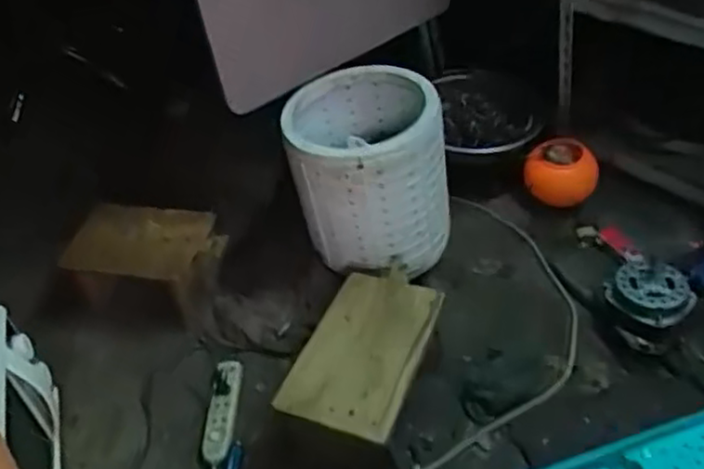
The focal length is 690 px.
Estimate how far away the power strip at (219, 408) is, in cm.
119.5
